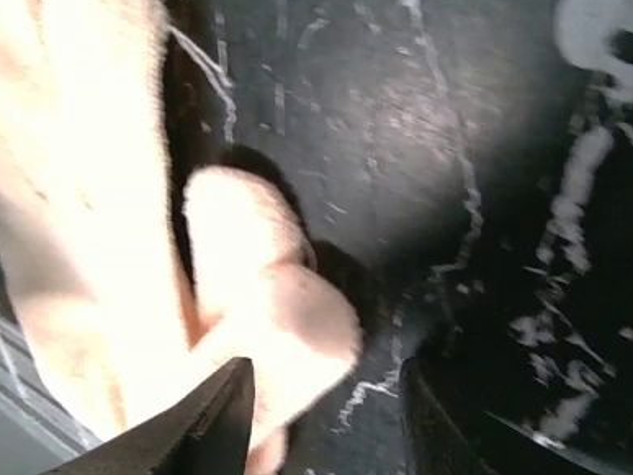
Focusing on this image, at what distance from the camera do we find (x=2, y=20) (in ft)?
0.516

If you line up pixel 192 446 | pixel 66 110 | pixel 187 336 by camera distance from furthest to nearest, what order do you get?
pixel 187 336 > pixel 66 110 > pixel 192 446

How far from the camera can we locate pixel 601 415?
0.122 m

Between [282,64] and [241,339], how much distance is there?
0.219 ft

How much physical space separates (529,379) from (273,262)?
62 millimetres

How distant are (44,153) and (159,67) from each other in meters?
0.044

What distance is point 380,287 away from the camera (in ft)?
0.465

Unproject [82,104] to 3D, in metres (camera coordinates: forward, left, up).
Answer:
(0.147, 0.052, 0.029)

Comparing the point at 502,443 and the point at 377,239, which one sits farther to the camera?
the point at 377,239

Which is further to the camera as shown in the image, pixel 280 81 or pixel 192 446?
pixel 280 81

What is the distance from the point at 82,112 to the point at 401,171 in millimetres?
75

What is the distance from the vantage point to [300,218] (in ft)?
0.481

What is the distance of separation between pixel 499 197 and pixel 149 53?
0.077 metres

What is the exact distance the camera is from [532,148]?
10.5 cm

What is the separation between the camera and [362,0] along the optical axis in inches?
4.39

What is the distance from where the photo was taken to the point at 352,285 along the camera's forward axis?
0.147m

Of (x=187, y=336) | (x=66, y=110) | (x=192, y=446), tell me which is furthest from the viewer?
(x=187, y=336)

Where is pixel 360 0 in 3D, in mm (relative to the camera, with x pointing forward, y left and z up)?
(112, -8, 40)

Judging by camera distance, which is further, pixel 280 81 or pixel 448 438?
pixel 280 81

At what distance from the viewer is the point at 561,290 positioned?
11.4 centimetres

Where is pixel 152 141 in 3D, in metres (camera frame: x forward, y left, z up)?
(0.147, 0.036, 0.021)

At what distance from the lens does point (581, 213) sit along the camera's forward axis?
10.5cm
